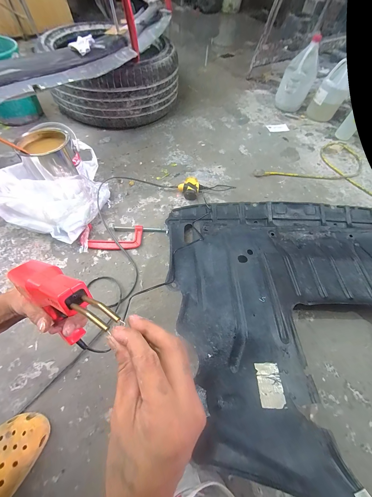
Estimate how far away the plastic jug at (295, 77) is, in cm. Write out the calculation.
Edges: (320, 33), (282, 110)
True size ~ 50.0 cm
Apparent size = sqrt((320 - 282)**2 + (110 - 33)**2) = 86 px
Focal length ~ 200 px
Distance from the camera = focal length * true size / apparent size = 200 * 50.0 / 86 = 116.3 cm
